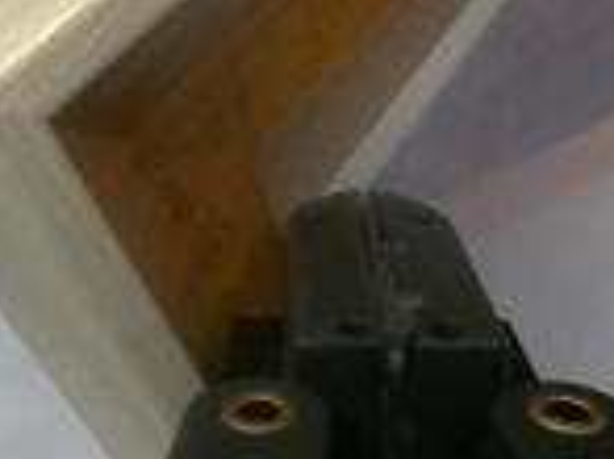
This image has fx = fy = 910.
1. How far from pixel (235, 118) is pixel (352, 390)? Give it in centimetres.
3.5 centimetres
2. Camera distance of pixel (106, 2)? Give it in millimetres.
80 millimetres
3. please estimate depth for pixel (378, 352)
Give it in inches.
3.1 inches
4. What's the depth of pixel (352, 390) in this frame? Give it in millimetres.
80 millimetres
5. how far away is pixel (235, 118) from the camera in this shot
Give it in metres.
0.099 metres
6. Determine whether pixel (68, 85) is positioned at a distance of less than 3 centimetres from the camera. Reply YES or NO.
NO
